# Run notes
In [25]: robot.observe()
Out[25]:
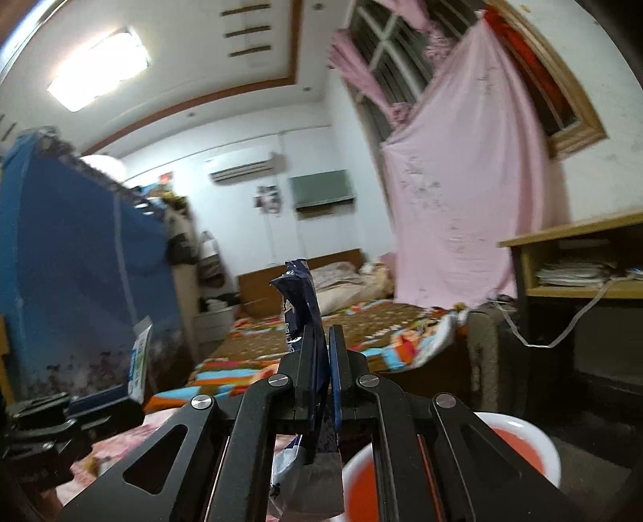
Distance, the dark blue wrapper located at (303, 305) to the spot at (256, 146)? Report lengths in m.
Roughly 3.00 m

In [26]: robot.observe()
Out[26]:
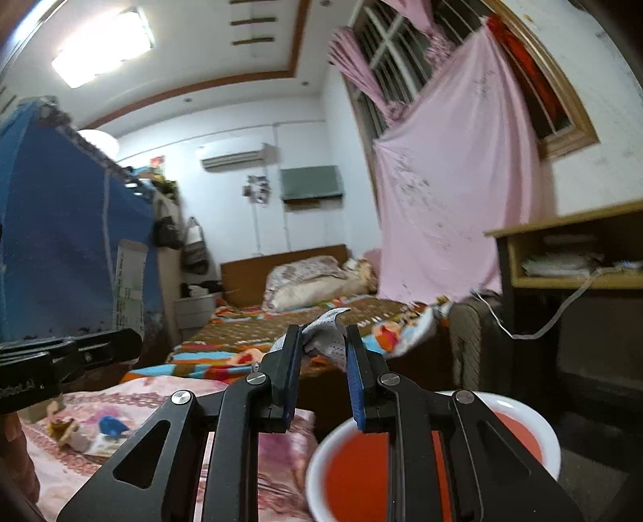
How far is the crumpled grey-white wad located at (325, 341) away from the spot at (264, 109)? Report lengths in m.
Roughly 3.47 m

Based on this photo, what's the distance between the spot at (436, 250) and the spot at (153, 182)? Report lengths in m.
Roughly 2.48 m

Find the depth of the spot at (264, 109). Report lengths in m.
Roughly 2.74 m

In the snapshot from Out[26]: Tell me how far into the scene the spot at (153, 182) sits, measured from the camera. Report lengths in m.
Roughly 1.92 m

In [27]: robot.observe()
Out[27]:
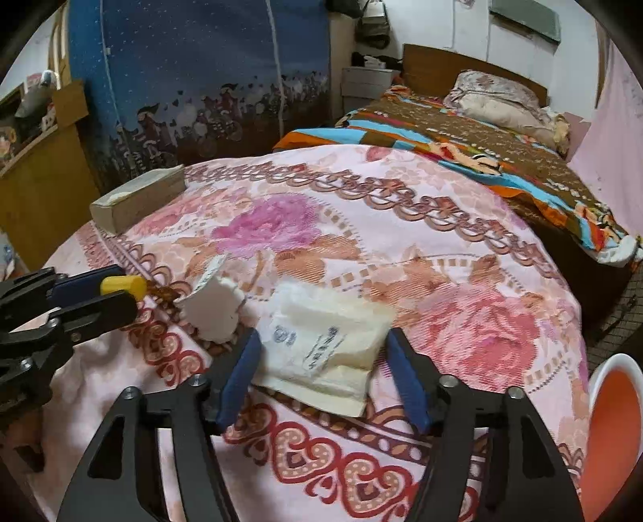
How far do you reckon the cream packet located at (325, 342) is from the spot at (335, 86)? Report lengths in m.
Roughly 2.06 m

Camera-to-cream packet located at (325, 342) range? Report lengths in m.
Roughly 0.11 m

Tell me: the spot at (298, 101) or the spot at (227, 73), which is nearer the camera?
The spot at (227, 73)

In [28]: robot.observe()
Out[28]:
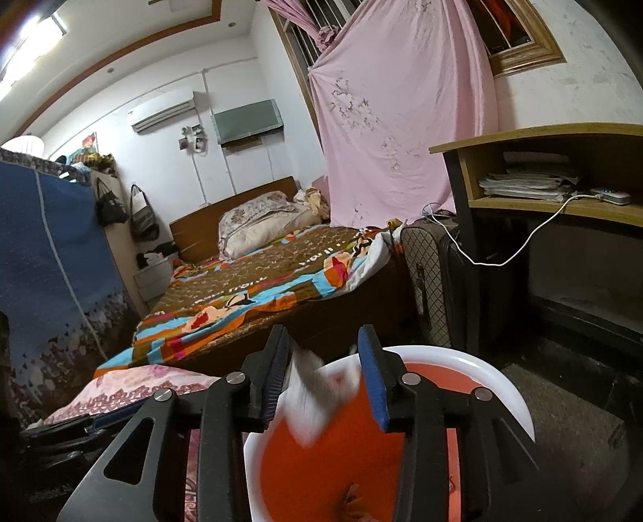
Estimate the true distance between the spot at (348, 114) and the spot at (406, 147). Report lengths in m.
Roughly 0.52 m

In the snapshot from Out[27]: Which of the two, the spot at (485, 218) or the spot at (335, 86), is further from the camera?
The spot at (335, 86)

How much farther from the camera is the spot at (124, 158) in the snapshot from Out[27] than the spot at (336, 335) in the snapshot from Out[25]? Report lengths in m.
0.44 m

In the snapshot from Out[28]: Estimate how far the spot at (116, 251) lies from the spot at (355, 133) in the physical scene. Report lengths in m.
Roughly 2.09 m

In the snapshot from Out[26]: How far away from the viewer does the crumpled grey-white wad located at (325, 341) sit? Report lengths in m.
Roughly 0.11 m

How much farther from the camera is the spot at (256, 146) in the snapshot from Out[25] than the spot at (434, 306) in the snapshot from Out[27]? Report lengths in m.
2.50 m

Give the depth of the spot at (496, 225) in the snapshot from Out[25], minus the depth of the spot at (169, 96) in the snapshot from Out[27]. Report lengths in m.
0.32 m

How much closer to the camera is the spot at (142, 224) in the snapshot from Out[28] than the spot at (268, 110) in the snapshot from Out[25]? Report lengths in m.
0.77 m

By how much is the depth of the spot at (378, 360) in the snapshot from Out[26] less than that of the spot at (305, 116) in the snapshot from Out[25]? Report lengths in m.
2.78 m

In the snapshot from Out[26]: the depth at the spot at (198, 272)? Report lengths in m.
Roughly 2.48 m

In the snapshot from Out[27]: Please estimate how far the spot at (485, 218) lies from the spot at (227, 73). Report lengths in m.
Roughly 0.99 m

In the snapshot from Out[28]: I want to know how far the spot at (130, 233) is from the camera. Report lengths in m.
Roughly 2.01 m

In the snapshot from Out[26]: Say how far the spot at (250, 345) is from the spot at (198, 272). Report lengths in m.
Roughly 1.77 m

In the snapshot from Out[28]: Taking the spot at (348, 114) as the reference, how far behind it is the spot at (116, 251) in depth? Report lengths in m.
Roughly 0.32 m

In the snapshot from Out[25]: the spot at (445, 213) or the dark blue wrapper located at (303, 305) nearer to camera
The dark blue wrapper located at (303, 305)

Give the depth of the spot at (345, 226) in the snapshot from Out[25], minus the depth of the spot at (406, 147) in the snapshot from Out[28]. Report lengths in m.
1.83 m

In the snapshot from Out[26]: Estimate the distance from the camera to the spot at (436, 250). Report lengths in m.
Roughly 1.29 m

